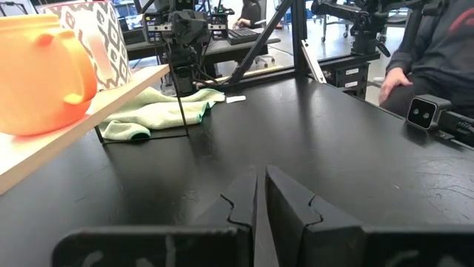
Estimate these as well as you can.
What's the lateral misalignment of the handle at (61, 33) relative to the jaws? A rough figure will do.
left: 145 millimeters
how far forward along the gripper's axis is the handle at (61, 33) relative to the finger tips
A rough figure will do.
around 99 millimeters
Can you tell me the distance from the gripper's fingers to the orange mug? A rough figure will do.
around 195 millimeters
According to the camera on the gripper, do we move up or down to point at the handle at (61, 33)?
up
